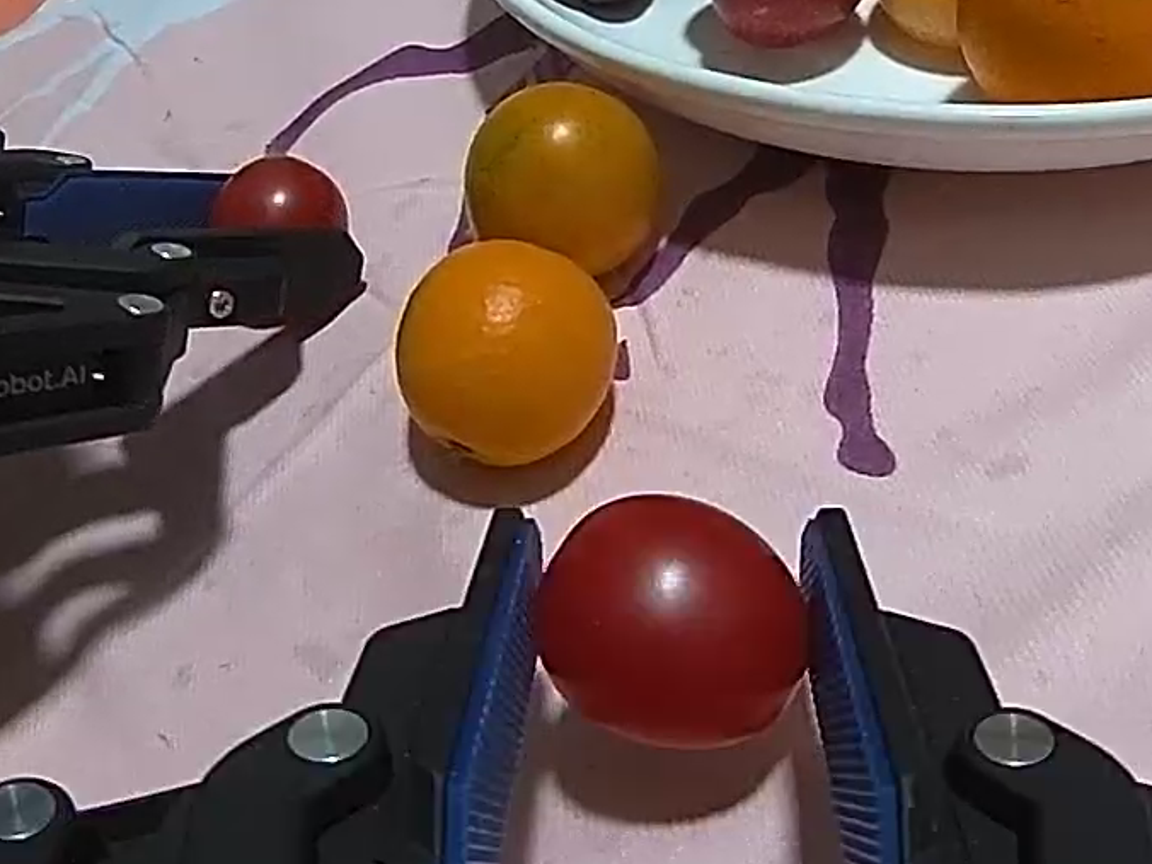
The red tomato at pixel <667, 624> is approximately 30 millimeters in width.
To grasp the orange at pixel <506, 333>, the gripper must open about 35 millimeters.
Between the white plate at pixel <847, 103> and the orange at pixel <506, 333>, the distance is 68 millimeters.
